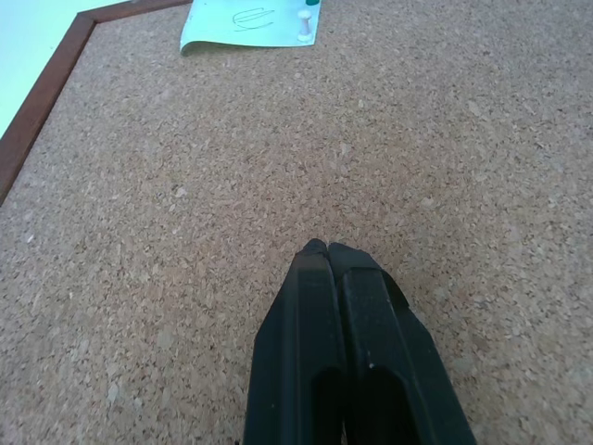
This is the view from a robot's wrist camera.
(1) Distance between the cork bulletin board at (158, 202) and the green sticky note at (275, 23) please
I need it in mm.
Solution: 121
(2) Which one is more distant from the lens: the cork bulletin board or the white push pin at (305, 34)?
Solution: white push pin
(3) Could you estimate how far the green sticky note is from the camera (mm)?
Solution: 193
